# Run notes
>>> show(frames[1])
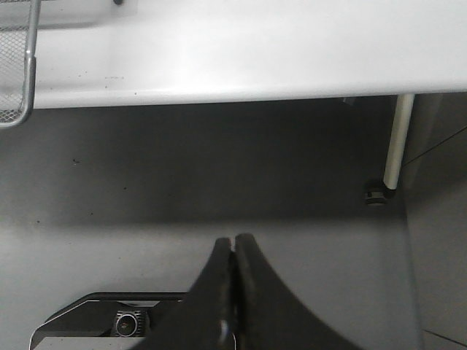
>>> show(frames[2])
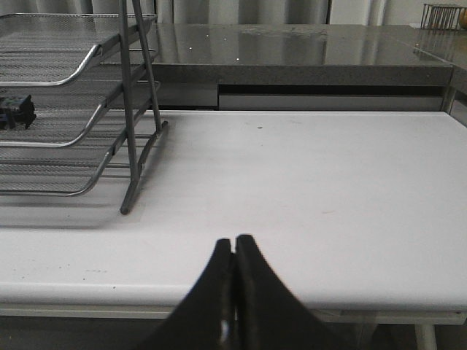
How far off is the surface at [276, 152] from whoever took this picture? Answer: 0.584 meters
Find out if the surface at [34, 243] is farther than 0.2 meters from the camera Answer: yes
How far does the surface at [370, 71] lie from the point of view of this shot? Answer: 0.686 meters
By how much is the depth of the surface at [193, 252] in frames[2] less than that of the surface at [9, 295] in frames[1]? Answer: 0.642 meters
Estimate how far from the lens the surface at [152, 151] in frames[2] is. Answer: 0.582 meters
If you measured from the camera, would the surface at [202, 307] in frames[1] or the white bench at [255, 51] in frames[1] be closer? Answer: the surface at [202, 307] in frames[1]
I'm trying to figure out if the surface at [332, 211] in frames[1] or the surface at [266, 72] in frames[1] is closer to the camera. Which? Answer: the surface at [266, 72] in frames[1]
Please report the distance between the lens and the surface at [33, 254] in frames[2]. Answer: 0.372 meters
